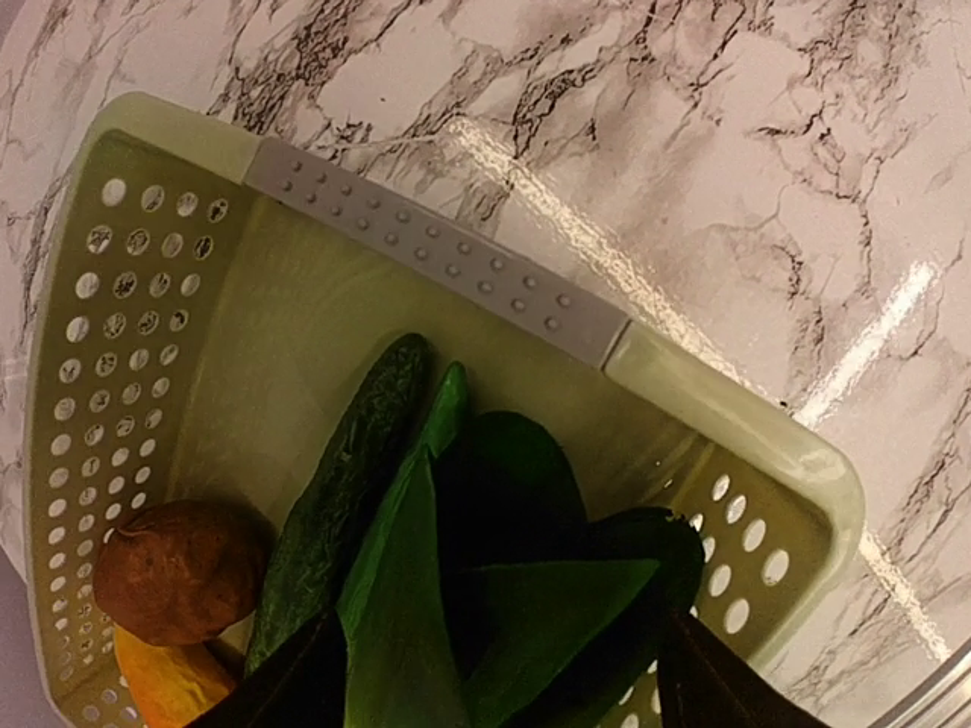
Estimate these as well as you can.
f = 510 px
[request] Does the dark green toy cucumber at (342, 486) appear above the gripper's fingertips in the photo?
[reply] yep
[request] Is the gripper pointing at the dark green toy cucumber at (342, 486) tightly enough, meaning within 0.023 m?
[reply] nope
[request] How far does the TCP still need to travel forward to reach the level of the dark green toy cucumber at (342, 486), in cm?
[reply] 6.7
